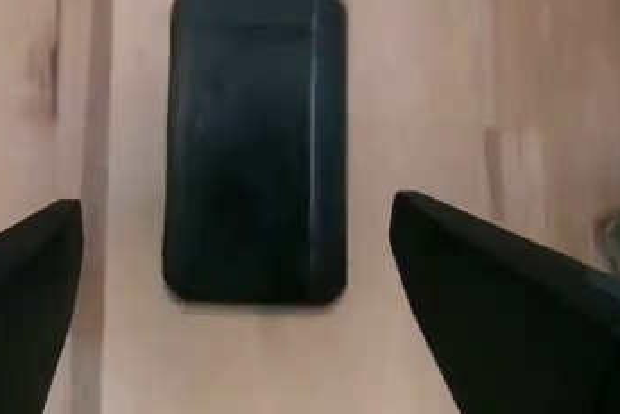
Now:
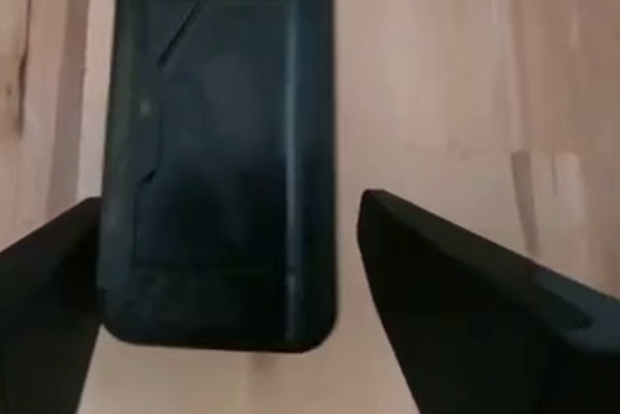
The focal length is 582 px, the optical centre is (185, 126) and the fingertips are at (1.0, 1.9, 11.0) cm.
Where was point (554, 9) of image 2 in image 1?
[526, 5]
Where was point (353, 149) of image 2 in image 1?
[357, 137]
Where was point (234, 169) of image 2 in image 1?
[268, 167]
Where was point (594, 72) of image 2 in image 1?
[557, 60]
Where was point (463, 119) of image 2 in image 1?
[445, 101]
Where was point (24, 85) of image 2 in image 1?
[56, 73]
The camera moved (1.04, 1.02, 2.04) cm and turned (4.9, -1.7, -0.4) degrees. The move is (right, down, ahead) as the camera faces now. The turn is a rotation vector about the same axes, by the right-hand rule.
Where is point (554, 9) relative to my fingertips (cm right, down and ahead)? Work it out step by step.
In image 1: (526, 5)
Lens distortion: small
With the camera's turn undone = (526, 5) rotated by (-4.9, 1.7, 0.4) degrees = (545, 57)
Disparity in y = 57 - 9 = 48 px
Pixels from centre = 57 - 126 = -69 px
Depth = (focal length * move down - pixels from centre * move ahead) / disparity = (582 * 1.02 - (-69) * 2.04) / 48 = (593.64 - (-140.76)) / 48 = 734.4 / 48 = 15.3 cm
Right of the camera = (x - centre x) * depth / focal length = (554 - 185) * 15.3 / 582 = 9.7 cm
Down from the camera = (y - centre y) * depth / focal length = (9 - 126) * 15.3 / 582 = -3.1 cm
Offset = (right, down, depth) - fingertips = (9.7, -3.1, 15.3) - (1.0, 1.9, 11.0) = (8.7, -5.0, 4.3) cm
Between the fingers? no
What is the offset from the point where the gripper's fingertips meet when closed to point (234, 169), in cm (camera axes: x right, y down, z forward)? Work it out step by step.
In image 1: (268, 167)
Lens distortion: small
With the camera's turn undone = (268, 167) rotated by (-4.9, 1.7, 0.4) degrees = (286, 218)
Disparity in x = 286 - 234 = 52 px
Pixels from centre = 286 - 185 = 101 px
Depth = (focal length * move right - pixels from centre * move ahead) / disparity = (582 * 1.04 - 101 * 2.04) / 52 = (605.28 - 206.04) / 52 = 399.24 / 52 = 7.7 cm
Right of the camera = (x - centre x) * depth / focal length = (234 - 185) * 7.7 / 582 = 0.6 cm
Down from the camera = (y - centre y) * depth / focal length = (169 - 126) * 7.7 / 582 = 0.6 cm
Offset = (right, down, depth) - fingertips = (0.6, 0.6, 7.7) - (1.0, 1.9, 11.0) = (-0.4, -1.3, -3.3) cm
Between the fingers? no
